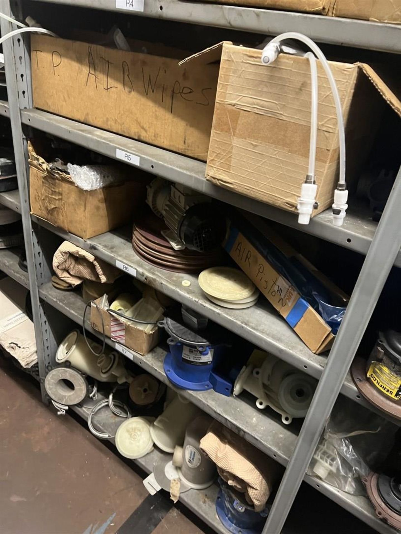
From this vantage point, how far off is the open cardboard box at column 81, row 201?
Its depth is about 1.5 metres.
Let me know whether the plastic bag at column 351, row 446 is farther from the camera than 0.7 metres. Return a boolean.
True
What depth would a depth sensor at the camera report for the white plastic tubing at column 330, row 79?
Estimated at 0.9 metres.
What distance separates the surface at column 206, row 97 from the camera?
That's 1.2 metres.
The white plastic tubing at column 330, row 79 to the plastic bag at column 351, row 446, how far?
Somewhere around 0.9 metres.
